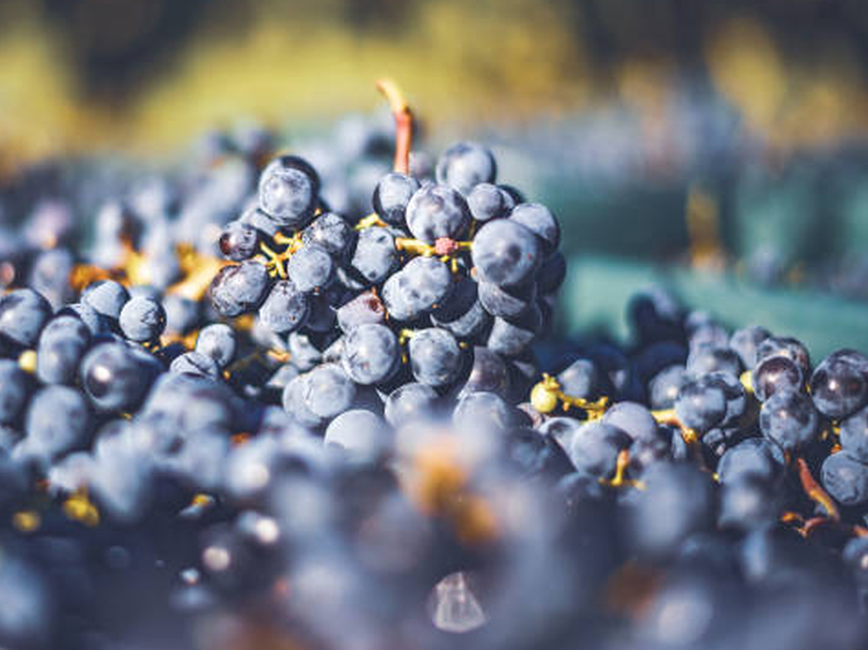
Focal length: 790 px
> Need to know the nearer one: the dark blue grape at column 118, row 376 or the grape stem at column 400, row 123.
the dark blue grape
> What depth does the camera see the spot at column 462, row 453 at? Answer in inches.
~4.3 inches
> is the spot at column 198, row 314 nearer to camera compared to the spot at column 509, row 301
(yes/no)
no
